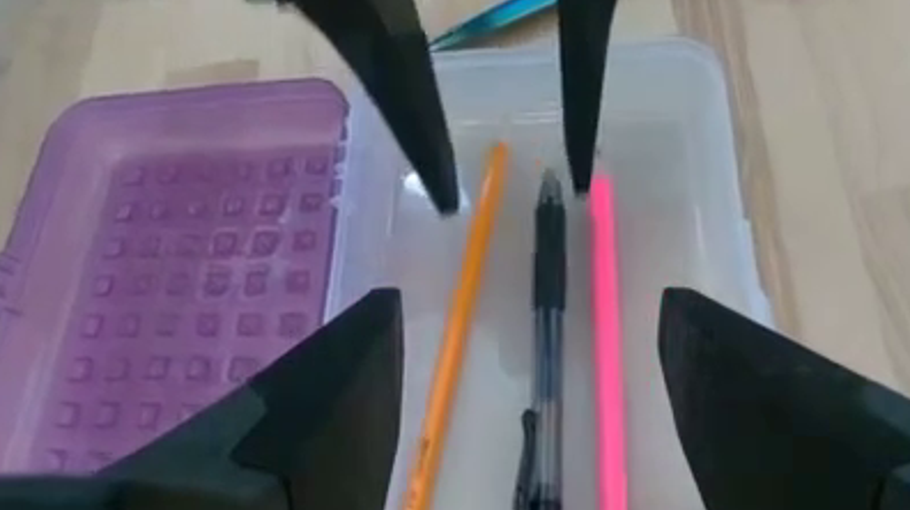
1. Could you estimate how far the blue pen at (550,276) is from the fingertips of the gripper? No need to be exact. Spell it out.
one hundred forty-nine millimetres
